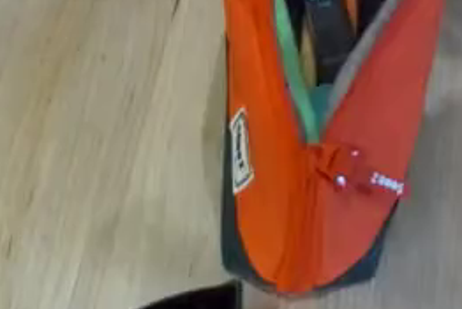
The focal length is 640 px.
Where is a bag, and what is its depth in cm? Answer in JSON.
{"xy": [312, 188], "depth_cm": 24.7}
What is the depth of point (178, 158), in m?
0.348
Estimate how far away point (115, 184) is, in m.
0.346
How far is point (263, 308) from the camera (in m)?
0.320
